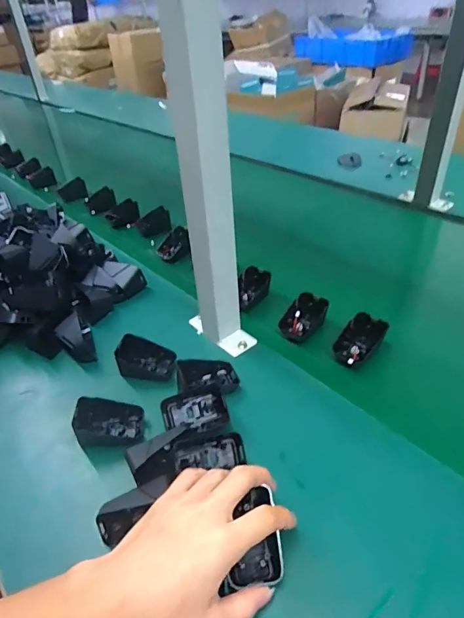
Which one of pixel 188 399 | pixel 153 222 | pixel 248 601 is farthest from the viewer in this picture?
pixel 153 222

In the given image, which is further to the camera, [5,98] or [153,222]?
[5,98]

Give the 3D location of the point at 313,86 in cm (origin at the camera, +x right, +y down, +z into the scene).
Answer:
(40.7, -111.0, 207.3)

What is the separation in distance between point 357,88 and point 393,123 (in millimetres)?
283

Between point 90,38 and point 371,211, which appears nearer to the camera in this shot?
point 371,211

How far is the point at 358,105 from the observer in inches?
84.75

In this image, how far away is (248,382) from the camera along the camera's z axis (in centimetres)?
49.8

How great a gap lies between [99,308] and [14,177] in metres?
0.65

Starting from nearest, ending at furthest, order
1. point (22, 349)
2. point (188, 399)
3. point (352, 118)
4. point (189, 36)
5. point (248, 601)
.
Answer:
point (248, 601), point (189, 36), point (188, 399), point (22, 349), point (352, 118)

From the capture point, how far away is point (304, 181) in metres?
1.05

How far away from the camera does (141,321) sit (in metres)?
0.63

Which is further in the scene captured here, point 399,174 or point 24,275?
point 399,174

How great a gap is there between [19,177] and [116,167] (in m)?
0.85

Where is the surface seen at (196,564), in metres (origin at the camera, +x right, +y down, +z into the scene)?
(-0.023, 0.168, 0.273)

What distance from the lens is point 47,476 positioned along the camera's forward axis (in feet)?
1.40

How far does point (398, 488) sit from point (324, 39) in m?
2.67

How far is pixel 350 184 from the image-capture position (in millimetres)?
1023

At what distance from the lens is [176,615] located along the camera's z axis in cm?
26.1

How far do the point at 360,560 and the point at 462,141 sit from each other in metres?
1.20

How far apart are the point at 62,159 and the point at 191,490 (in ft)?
6.34

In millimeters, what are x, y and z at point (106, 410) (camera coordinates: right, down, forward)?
(-137, 111, 453)

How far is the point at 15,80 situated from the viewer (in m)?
1.83

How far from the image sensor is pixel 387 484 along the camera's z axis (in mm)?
391
